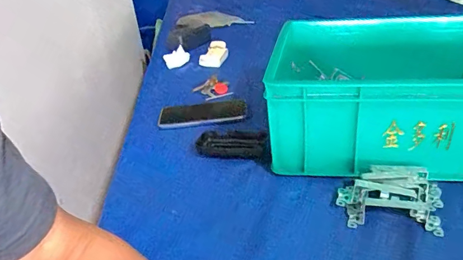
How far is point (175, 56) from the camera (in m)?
0.981
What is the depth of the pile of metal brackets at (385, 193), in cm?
47.8
